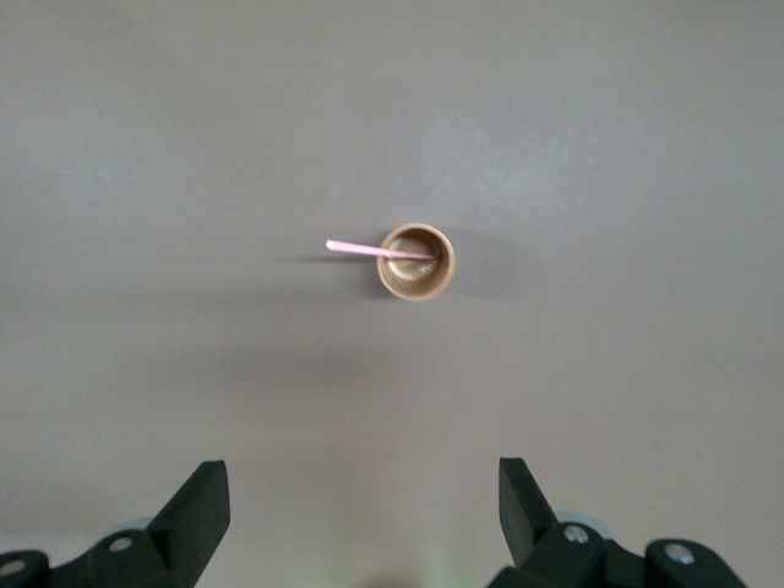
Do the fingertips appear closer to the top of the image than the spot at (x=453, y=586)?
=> yep
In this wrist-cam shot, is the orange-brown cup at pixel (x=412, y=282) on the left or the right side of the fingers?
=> right
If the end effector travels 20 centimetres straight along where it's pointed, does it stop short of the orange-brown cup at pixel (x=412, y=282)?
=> yep
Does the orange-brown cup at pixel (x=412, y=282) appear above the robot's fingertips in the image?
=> yep
